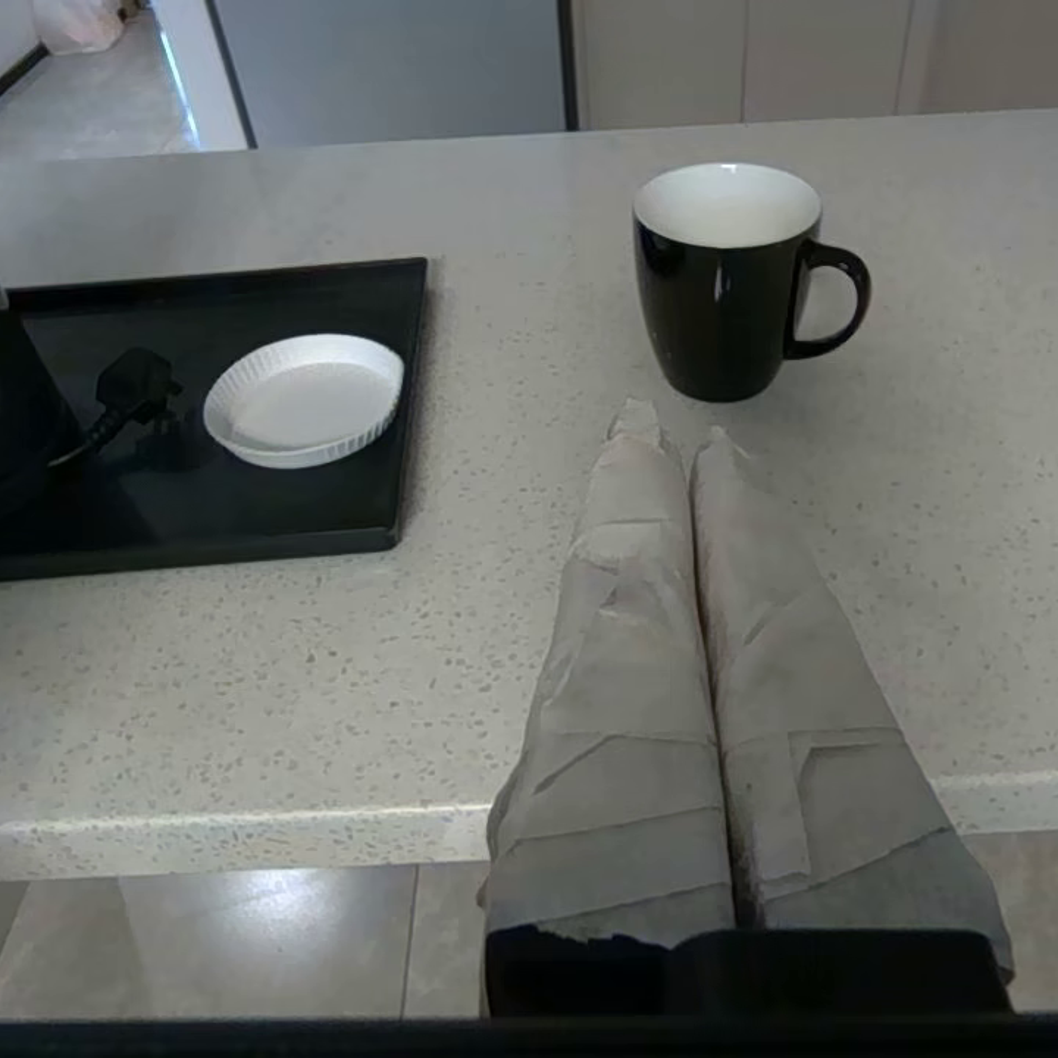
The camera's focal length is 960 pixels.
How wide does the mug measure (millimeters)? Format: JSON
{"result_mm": 93}
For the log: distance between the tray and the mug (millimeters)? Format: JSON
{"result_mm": 247}
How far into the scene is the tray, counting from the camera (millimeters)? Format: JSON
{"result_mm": 434}
